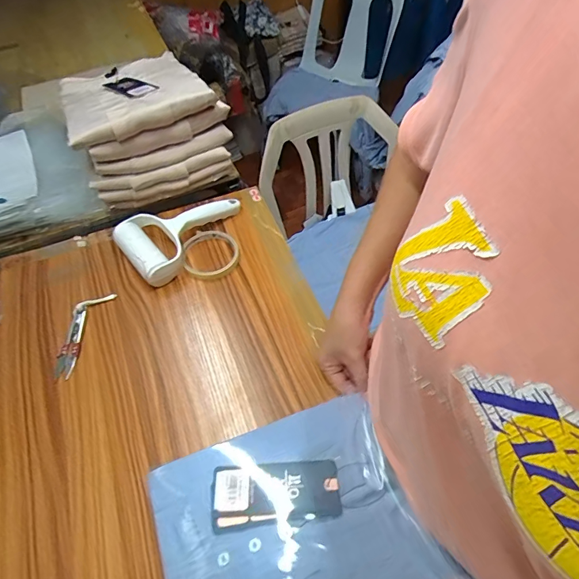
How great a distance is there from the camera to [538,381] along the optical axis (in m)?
0.171

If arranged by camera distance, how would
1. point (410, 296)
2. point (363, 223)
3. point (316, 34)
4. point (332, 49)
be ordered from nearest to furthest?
point (410, 296) < point (363, 223) < point (316, 34) < point (332, 49)

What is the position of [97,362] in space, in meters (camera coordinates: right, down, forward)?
(-0.244, 0.093, 0.510)

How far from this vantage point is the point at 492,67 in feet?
0.623

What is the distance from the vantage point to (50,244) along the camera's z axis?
2.065 ft

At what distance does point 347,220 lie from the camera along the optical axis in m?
1.175

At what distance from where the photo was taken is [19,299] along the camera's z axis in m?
0.566

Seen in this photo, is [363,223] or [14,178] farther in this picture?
[363,223]

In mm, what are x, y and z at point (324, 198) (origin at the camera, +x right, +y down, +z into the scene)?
(100, -261, 1156)

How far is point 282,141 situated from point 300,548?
2.910 feet

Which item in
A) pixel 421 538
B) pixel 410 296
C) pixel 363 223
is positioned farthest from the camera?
pixel 363 223

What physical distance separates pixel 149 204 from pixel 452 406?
0.558m

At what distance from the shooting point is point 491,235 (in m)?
0.190

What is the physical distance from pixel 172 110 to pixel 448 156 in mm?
454

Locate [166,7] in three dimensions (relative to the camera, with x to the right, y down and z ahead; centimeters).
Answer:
(-49.6, -113.8, 162.0)

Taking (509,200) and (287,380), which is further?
(287,380)

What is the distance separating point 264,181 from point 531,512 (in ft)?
3.041

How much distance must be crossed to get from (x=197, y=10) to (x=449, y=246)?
6.585 ft

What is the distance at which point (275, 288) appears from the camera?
57.0 centimetres

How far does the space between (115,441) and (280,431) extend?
0.618ft

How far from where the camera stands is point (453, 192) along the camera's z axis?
8.21 inches

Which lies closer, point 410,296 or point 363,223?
point 410,296

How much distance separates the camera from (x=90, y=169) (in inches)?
25.38
